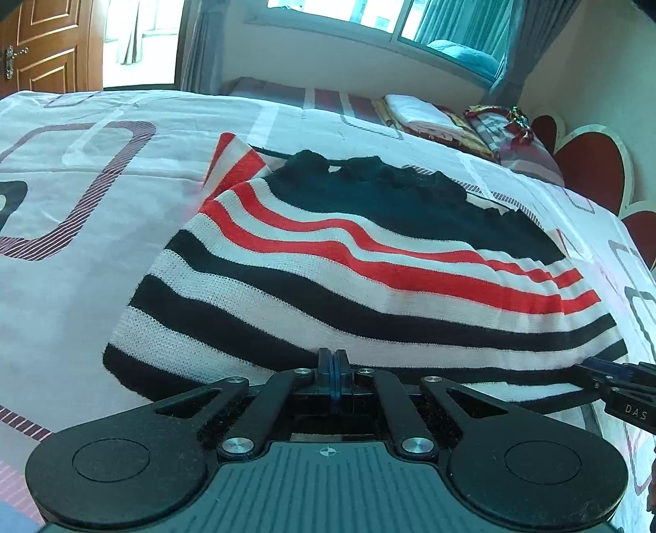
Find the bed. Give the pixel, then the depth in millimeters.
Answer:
[82,230], 182 millimeters

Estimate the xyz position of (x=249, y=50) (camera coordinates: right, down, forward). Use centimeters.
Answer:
(-45.0, -135.9, 130.6)

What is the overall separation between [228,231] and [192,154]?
175mm

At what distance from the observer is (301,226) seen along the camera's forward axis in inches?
7.34

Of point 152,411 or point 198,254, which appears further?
point 198,254

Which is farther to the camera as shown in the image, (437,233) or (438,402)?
(437,233)

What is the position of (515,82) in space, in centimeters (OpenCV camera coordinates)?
(125.2, -139.5, 141.9)

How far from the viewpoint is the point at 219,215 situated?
0.541 ft

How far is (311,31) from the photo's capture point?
127.7cm

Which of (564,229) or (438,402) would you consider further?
(564,229)

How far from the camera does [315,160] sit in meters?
0.27

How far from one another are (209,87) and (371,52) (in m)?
0.96

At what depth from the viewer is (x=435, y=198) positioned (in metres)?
0.30

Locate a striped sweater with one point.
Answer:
(349, 271)

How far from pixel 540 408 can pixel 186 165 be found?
363 millimetres

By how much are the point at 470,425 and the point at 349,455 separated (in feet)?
0.10

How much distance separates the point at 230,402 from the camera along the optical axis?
8.0cm

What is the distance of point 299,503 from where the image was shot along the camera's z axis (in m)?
0.05

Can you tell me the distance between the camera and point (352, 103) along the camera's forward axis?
4.842ft
